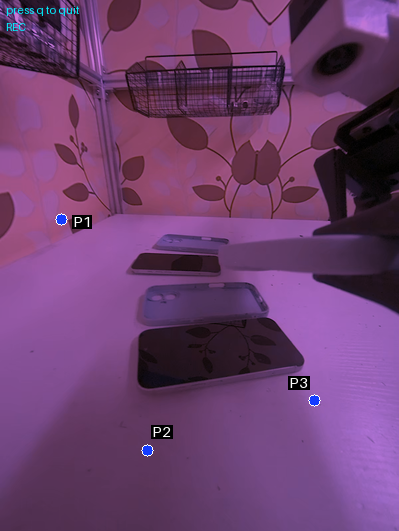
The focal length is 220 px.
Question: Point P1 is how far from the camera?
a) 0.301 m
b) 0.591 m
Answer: b)

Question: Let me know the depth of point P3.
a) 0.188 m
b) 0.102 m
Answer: a)

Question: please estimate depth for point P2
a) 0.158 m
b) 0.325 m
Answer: a)

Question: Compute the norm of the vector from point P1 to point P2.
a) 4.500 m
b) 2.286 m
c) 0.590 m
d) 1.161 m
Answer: c)

